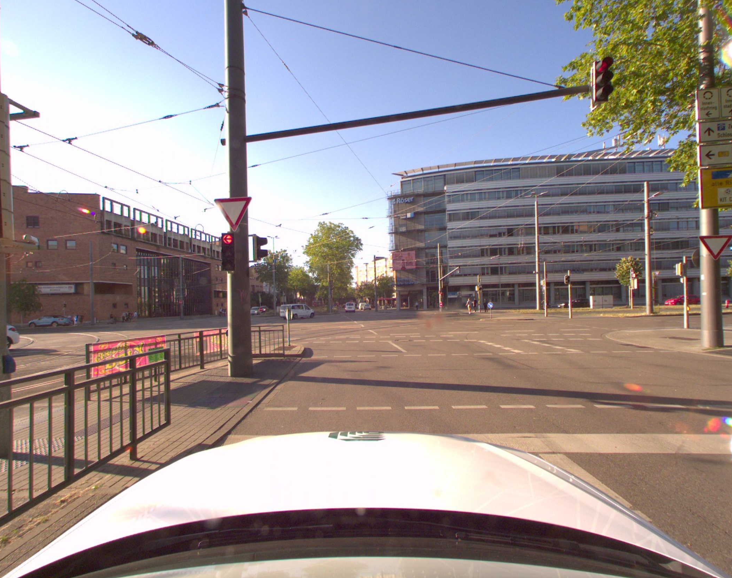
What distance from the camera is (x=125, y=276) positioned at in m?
56.9

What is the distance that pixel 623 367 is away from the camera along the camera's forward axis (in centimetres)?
799

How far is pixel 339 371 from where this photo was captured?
770cm

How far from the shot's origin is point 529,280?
195 feet

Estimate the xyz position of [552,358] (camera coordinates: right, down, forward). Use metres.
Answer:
(4.99, 1.85, 9.26)

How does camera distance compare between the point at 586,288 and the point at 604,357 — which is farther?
the point at 586,288

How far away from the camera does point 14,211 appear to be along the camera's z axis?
3134 mm

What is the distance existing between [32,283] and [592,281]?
295 feet

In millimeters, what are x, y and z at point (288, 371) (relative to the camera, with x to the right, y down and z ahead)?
(-1827, 1907, 7775)

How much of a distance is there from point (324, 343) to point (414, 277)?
5144 cm

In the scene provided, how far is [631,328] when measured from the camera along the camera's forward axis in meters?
18.0

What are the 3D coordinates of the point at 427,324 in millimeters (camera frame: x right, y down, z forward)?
(4201, 2431, 23428)

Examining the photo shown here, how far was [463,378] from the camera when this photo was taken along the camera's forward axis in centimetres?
687

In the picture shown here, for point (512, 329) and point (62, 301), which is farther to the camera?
point (62, 301)

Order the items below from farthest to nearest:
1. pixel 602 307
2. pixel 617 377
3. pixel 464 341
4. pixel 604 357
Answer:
pixel 602 307, pixel 464 341, pixel 604 357, pixel 617 377

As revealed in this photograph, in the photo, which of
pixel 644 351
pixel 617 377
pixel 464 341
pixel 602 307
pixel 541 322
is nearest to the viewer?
pixel 617 377

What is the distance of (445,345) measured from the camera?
484 inches

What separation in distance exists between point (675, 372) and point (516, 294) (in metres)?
56.1

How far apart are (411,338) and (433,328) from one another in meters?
5.06

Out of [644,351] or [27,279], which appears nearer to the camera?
[644,351]

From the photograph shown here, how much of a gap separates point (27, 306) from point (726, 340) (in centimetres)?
6623

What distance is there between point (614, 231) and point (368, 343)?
6359 cm

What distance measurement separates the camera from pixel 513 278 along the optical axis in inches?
2340
